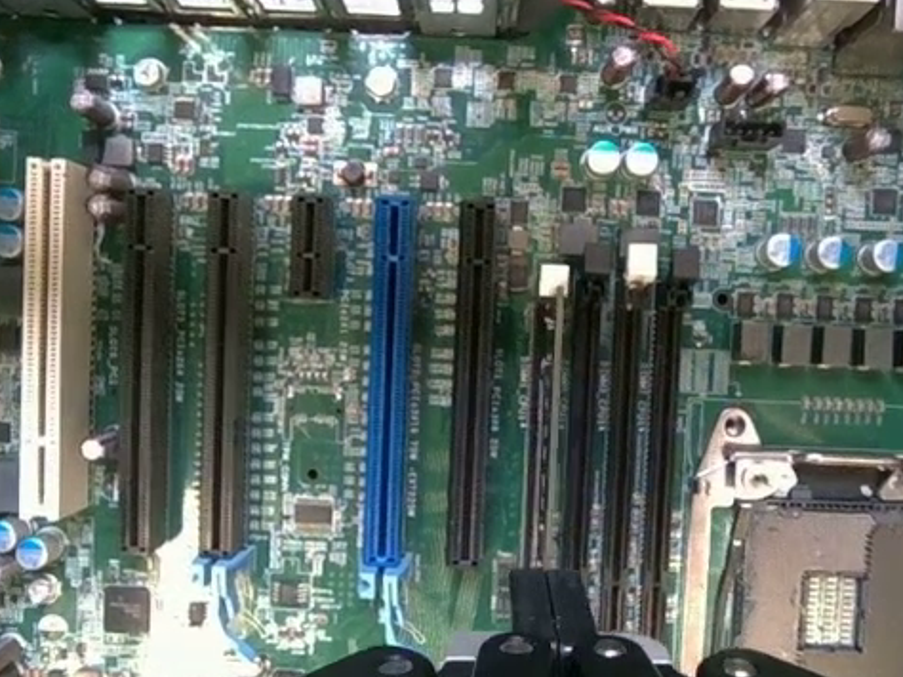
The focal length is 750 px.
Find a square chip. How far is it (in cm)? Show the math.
Location: (128, 603)
Edge pixels: (126, 586), (126, 634)
Span in the image = 634 - 586 = 48 px
Physical span ≈ 1.2 cm
Distance = focal length * physical span / span in the image = 750 * 1.2 / 48 = 18.8 cm
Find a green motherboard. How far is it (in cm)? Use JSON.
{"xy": [461, 123], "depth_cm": 18.9}
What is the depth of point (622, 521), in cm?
19.0
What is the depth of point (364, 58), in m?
0.188
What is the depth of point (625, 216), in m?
0.190
